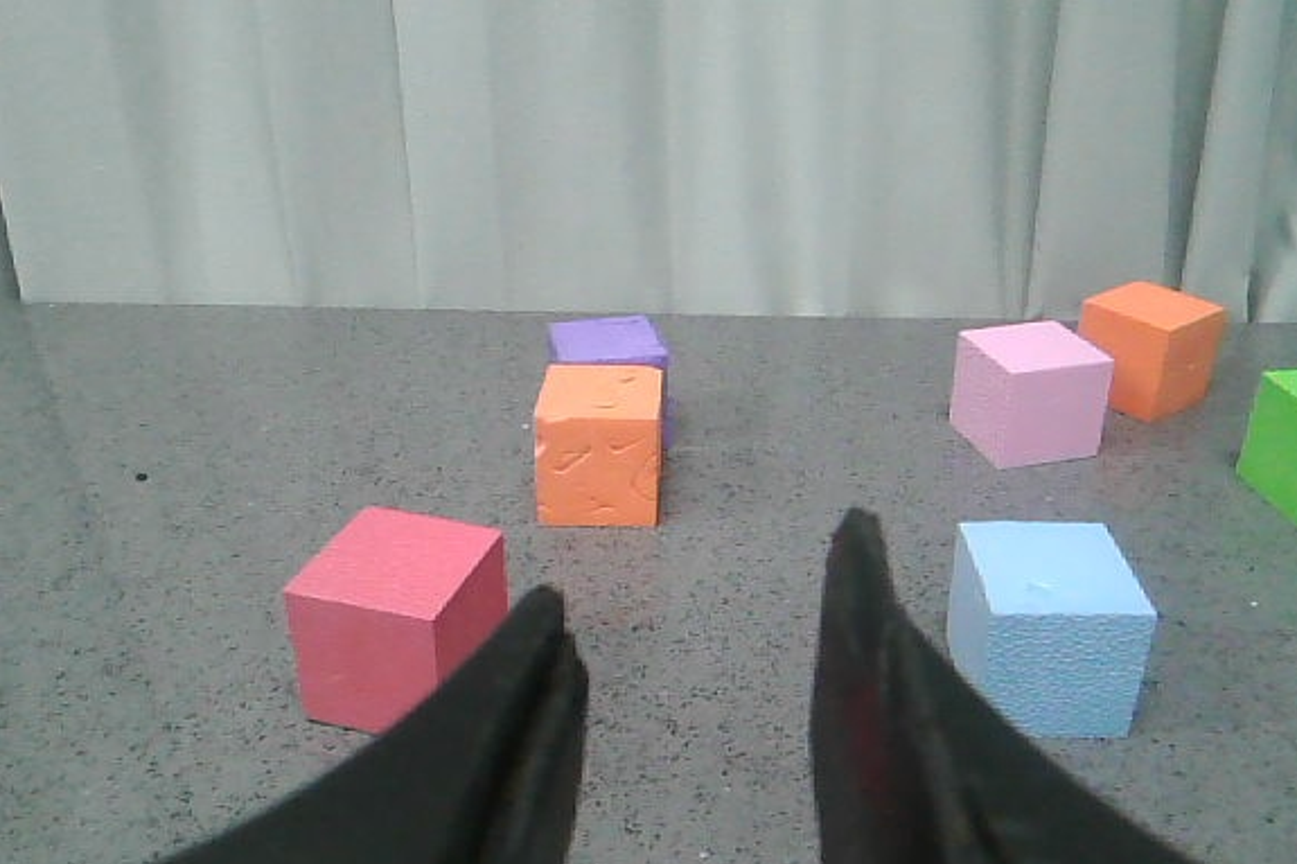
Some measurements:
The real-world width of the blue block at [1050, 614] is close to 8 cm.
